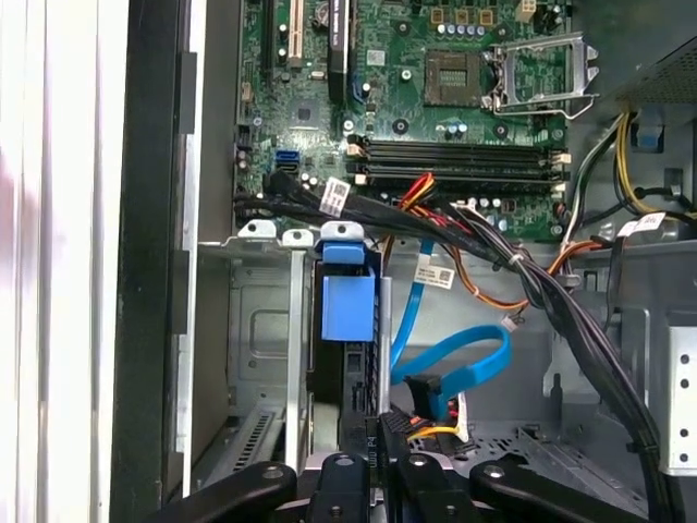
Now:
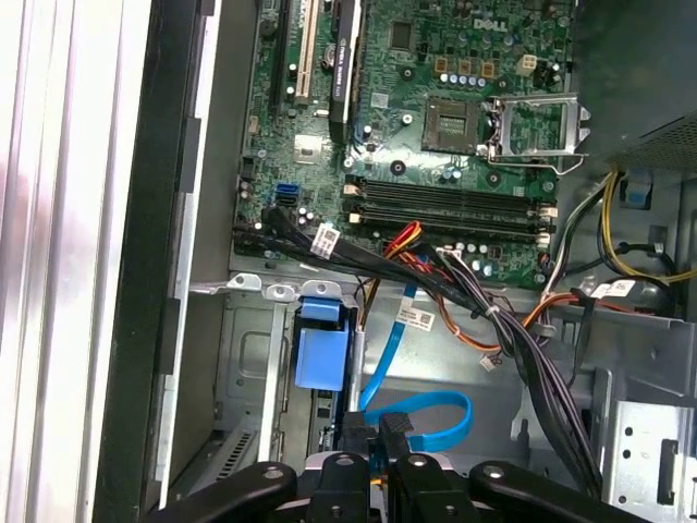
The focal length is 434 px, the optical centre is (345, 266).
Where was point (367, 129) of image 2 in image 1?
[366, 87]
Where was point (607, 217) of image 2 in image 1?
[622, 158]
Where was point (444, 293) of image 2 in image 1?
[464, 246]
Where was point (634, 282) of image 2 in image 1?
[664, 215]
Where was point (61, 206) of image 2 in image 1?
[49, 194]
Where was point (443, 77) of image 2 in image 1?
[441, 29]
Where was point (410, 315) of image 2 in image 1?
[428, 273]
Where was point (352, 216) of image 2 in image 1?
[358, 177]
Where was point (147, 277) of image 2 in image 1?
[151, 226]
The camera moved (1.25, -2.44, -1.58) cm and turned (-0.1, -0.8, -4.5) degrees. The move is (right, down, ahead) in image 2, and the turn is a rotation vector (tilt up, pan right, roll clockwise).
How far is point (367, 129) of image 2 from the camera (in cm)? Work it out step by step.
Same point in image 1: (366, 87)
Lens distortion: small
Corrected for the turn = (366, 87) rotated by (0.1, 0.8, 4.5) degrees = (386, 88)
Disparity in y = 88 - 129 = -41 px
Pixels from centre = 88 - 266 = -178 px
Depth = (focal length · move down - pixels from centre · move ahead) / disparity = (434 · (-2.44) - (-178) · (-1.58)) / (-41) = (-1058.96 - 281.24) / (-41) = -1340.2 / (-41) = 32.7 cm
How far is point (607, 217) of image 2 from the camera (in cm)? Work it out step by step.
Same point in image 1: (622, 158)
Lens distortion: small
Corrected for the turn = (622, 158) rotated by (0.1, 0.8, 4.5) degrees = (638, 179)
Disparity in y = 179 - 217 = -38 px
Pixels from centre = 179 - 266 = -87 px
Depth = (focal length · move down - pixels from centre · move ahead) / disparity = (434 · (-2.44) - (-87) · (-1.58)) / (-38) = (-1058.96 - 137.46) / (-38) = -1196.42 / (-38) = 31.5 cm
